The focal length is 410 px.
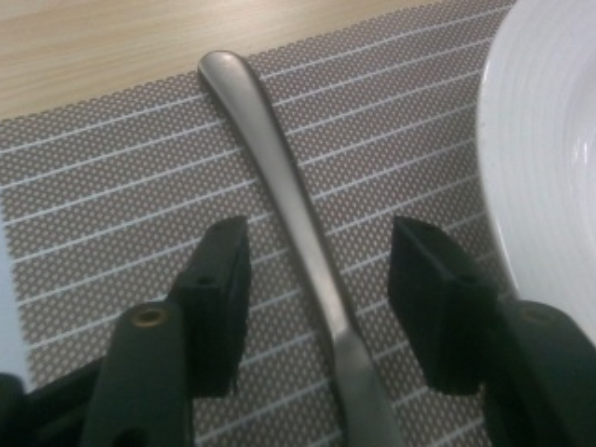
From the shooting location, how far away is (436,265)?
0.249 feet

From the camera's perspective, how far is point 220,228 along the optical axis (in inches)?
3.66

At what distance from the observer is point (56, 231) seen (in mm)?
114

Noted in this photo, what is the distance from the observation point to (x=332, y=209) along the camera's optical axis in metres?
0.127

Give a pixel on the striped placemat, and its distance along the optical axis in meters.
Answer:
(118, 187), 0.122 meters

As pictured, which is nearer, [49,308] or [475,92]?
[49,308]

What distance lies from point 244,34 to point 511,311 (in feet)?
0.459

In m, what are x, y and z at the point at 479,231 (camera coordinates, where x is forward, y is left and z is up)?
(0.129, -0.057, -0.003)

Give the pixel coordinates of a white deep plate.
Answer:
(574,168)

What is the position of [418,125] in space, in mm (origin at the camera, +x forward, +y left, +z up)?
(142, -42, 34)

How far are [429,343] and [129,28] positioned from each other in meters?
0.161

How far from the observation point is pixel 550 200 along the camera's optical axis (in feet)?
0.335

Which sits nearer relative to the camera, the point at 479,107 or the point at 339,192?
the point at 479,107

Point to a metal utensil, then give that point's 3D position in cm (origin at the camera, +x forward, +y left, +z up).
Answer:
(287,187), at (12.4, 0.3, 1.1)

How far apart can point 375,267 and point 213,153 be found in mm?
62

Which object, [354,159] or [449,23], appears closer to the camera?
[354,159]

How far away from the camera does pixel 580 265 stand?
9.7 centimetres

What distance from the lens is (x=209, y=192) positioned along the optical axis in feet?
0.407

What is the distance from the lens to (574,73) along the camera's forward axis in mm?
121

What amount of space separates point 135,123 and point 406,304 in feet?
0.331
